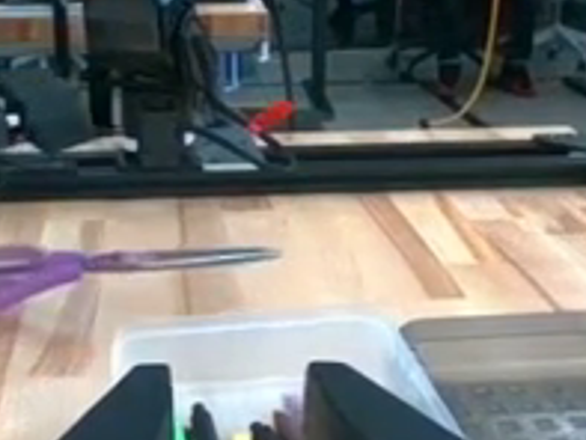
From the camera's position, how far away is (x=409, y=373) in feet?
1.48

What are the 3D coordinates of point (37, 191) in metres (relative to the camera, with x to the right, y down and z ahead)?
(-0.208, -0.023, 0.770)

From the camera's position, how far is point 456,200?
783 mm

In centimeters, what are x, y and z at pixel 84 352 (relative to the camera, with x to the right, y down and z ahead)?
(-11.6, 7.3, 52.6)

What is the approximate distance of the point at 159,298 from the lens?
1.942 feet

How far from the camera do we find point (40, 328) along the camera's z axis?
0.55m

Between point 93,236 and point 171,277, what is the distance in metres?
0.10

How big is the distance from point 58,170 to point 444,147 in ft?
1.08

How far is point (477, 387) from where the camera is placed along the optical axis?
48.7cm

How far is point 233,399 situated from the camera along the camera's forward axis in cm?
46.5

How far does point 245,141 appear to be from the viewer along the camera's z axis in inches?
32.56

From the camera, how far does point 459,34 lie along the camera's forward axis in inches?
178.27

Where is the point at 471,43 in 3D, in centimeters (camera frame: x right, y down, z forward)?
(79.0, -79.7, 455.1)

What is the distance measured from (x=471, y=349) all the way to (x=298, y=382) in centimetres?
9.1

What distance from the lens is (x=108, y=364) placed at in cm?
51.5
